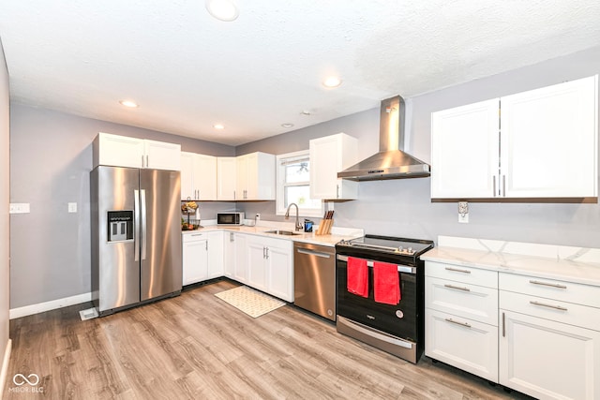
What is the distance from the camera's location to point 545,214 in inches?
81.4

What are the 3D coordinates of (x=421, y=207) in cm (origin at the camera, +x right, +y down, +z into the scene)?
(129, 8, 272)

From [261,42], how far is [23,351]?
10.8 feet

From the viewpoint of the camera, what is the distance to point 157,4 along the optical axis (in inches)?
58.1

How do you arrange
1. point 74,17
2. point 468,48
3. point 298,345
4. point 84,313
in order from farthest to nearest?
point 84,313, point 298,345, point 468,48, point 74,17

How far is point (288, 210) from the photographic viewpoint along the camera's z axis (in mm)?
3926

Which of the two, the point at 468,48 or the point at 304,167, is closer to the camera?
the point at 468,48

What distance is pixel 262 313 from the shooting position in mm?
3006

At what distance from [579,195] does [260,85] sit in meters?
2.65

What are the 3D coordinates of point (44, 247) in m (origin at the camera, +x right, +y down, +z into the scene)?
(-3.10, 0.58, 3.10)

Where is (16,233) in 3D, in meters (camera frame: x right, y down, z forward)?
(-3.25, 0.39, 2.93)

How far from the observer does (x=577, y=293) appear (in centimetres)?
154

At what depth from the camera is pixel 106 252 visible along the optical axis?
2.96 metres

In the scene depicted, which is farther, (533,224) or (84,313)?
(84,313)

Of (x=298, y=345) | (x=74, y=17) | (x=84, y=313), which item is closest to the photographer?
(x=74, y=17)

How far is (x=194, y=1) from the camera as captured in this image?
1.46m

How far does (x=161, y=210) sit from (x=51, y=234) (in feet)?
4.27

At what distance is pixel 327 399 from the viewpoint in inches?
69.1

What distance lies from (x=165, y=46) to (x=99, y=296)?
2770mm

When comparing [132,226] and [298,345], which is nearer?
[298,345]

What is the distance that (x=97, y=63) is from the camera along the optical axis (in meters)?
2.09

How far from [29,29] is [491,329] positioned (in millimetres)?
3762

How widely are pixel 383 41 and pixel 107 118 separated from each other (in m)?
3.58
